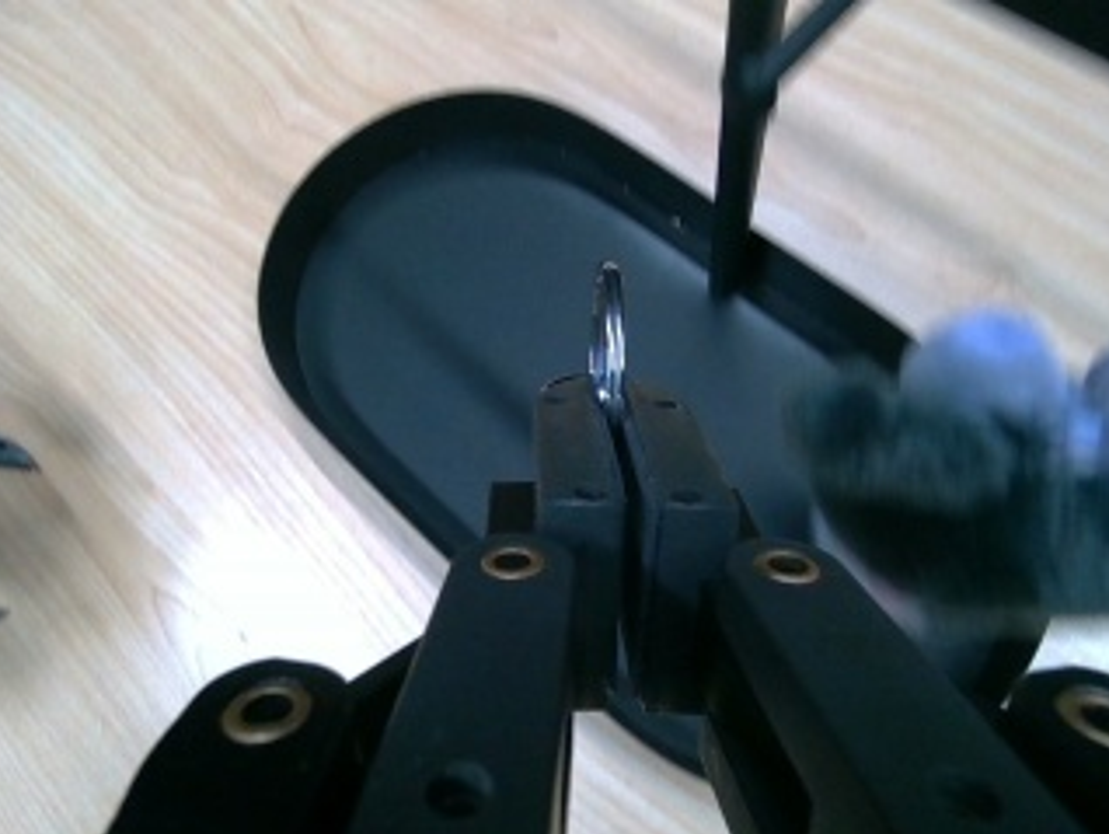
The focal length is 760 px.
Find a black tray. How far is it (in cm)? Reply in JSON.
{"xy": [455, 221], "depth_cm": 31.5}
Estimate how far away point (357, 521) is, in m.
0.287
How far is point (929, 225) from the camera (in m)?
0.284
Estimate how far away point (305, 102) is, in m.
0.352
